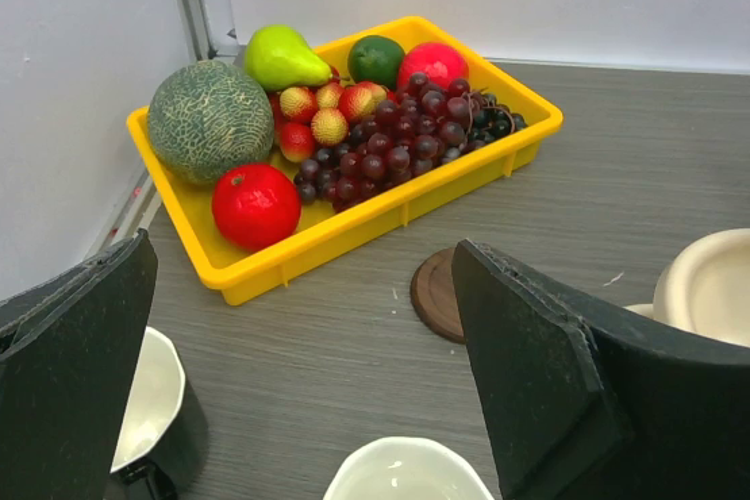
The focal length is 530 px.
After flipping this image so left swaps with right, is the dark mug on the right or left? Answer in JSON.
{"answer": "right"}
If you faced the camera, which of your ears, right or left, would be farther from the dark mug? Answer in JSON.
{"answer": "left"}
